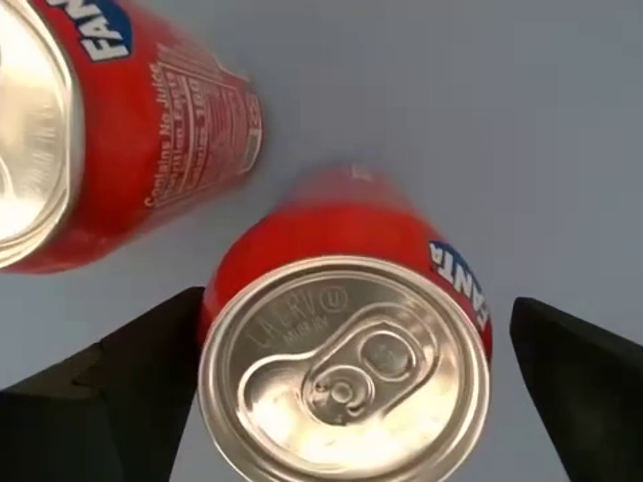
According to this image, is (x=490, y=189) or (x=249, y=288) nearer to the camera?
(x=249, y=288)

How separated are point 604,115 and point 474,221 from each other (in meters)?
0.062

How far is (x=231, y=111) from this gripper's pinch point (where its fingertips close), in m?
0.066

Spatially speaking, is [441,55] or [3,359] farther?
[3,359]

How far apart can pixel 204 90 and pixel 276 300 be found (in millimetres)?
53

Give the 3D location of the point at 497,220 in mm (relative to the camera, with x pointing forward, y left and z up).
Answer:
(174, -71, 8)

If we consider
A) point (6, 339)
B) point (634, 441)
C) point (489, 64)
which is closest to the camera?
point (634, 441)

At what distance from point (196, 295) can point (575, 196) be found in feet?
0.492

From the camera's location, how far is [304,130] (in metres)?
0.172

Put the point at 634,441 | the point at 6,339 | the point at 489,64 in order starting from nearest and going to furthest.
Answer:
the point at 634,441 < the point at 489,64 < the point at 6,339

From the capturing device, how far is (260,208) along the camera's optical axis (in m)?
0.180

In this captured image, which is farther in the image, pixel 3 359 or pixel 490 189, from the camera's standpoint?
pixel 3 359

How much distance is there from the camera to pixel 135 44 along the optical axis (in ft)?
0.239

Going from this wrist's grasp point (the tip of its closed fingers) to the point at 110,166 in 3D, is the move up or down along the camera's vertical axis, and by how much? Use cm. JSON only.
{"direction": "up", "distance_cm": 3.0}

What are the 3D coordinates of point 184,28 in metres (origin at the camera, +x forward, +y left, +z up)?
(0.167, 0.053, 0.082)

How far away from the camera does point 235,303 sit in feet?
0.246

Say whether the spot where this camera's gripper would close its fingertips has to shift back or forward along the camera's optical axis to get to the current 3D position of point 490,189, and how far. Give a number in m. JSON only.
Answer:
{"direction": "forward", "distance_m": 0.063}

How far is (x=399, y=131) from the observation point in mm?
170

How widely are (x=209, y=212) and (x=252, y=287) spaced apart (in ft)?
0.374

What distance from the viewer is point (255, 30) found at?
0.165 m

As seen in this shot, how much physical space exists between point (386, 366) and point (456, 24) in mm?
138

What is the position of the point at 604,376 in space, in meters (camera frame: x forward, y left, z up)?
(0.075, -0.050, -0.024)

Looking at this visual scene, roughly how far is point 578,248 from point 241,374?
15.4cm

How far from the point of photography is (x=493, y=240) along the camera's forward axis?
17.6 cm

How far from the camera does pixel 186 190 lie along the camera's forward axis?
0.319ft

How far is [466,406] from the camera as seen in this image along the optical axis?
0.247 ft

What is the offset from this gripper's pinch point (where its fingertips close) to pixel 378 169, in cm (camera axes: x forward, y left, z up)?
(6.4, -1.1, 4.8)
